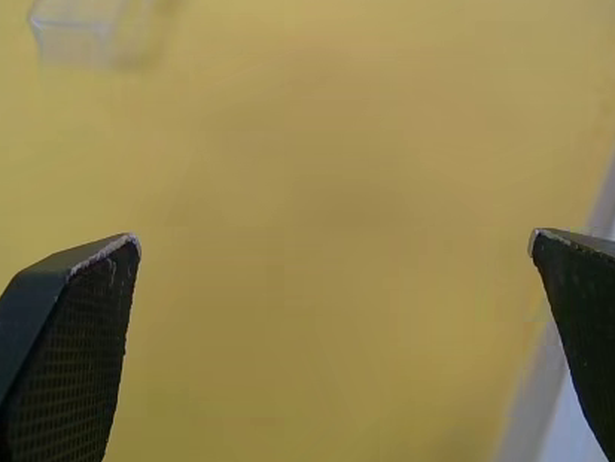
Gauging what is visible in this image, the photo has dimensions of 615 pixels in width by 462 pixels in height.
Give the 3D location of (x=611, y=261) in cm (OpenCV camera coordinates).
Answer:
(4.1, 0.4, 8.1)

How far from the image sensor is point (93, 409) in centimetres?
7.8

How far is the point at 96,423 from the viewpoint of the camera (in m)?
0.079

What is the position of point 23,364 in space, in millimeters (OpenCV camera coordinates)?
(-29, 14, 60)

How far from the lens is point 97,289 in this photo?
0.266ft

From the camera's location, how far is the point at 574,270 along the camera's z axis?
91 mm

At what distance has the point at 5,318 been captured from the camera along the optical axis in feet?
0.213

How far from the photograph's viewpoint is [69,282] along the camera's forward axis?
72 millimetres

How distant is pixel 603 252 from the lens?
0.276 ft

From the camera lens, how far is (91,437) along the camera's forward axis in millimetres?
77

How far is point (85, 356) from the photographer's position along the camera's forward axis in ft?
0.248
